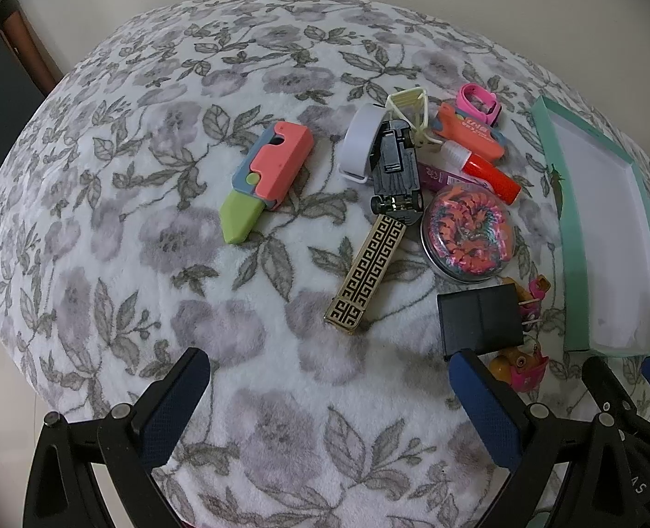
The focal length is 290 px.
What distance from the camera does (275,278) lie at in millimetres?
190

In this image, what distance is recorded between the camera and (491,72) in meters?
0.259

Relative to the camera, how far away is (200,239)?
198mm

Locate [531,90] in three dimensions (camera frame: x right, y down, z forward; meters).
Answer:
(0.291, -0.249, 0.267)

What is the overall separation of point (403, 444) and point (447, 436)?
0.108 ft

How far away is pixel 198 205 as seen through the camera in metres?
0.206

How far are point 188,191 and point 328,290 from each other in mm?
140

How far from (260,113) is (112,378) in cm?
26.1

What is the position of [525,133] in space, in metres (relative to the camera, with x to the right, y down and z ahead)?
(0.229, -0.151, 0.240)

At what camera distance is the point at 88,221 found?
20.2 cm

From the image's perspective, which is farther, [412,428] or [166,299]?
[166,299]

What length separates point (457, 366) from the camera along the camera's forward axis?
0.334 ft

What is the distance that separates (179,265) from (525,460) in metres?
0.220

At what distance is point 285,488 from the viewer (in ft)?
0.481

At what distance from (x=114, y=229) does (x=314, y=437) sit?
0.232m

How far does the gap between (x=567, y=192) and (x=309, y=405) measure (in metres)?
0.289

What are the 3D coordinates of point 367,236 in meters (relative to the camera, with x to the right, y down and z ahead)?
(0.028, -0.018, 0.185)

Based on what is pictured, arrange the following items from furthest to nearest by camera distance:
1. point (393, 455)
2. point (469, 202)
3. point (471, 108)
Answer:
point (471, 108) → point (469, 202) → point (393, 455)

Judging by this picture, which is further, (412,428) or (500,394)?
(412,428)

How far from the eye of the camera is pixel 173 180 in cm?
21.3

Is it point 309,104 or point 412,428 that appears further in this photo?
point 309,104

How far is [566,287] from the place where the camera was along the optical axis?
186 mm

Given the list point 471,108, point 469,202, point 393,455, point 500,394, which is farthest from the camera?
point 471,108
